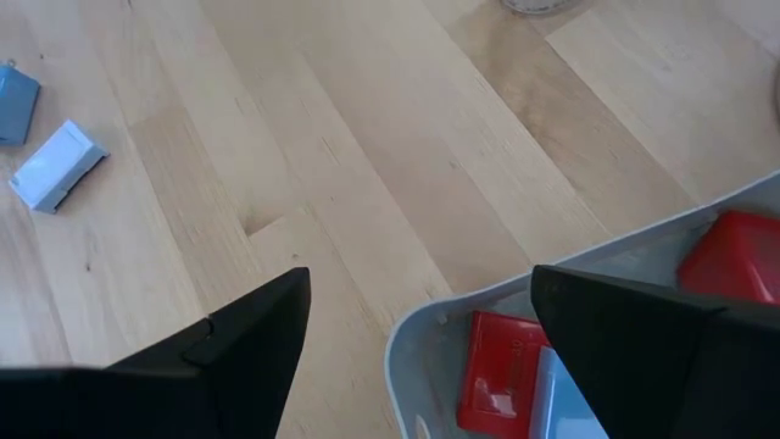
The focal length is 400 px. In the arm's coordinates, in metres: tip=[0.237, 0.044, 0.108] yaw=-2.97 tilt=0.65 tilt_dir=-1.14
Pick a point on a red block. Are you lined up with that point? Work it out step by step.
Red block: pixel (507, 340)
Where the gripper would land if lowered vertically: (439, 296)
Offset right in the image ~ 0.029 m
Offset up in the image ~ -0.018 m
Image right, in the arm's axes = (cos(yaw), sin(yaw)) = (cos(-2.97), sin(-2.97)) = (-0.985, -0.171)
Image up, in the arm's axes = (-sin(yaw), cos(yaw)) = (0.171, -0.985)
Move = offset right * image right + offset up * image up = 0.029 * (-0.985, -0.171) + (-0.018) * (0.171, -0.985) = (-0.032, 0.013) m
New position = tip + move = (0.237, 0.044) + (-0.032, 0.013) = (0.205, 0.057) m
Distance to move = sqrt((-0.032)**2 + 0.013**2) = 0.035 m
Lined up (within 0.02 m)? 0.035 >= 0.02, so no
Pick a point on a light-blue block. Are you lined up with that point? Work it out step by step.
Light-blue block: pixel (68, 154)
Where the gripper would land if lowered vertically: (439, 296)
Offset right in the image ~ -0.265 m
Offset up in the image ~ 0.106 m
Image right, in the arm's axes = (cos(yaw), sin(yaw)) = (cos(-2.97), sin(-2.97)) = (-0.985, -0.171)
Image up, in the arm's axes = (-sin(yaw), cos(yaw)) = (0.171, -0.985)
Move = offset right * image right + offset up * image up = -0.265 * (-0.985, -0.171) + 0.106 * (0.171, -0.985) = (0.279, -0.059) m
New position = tip + move = (0.237, 0.044) + (0.279, -0.059) = (0.516, -0.015) m
Distance to move = sqrt(0.279**2 + (-0.059)**2) = 0.285 m
Lined up (within 0.02 m)? 0.285 >= 0.02, so no
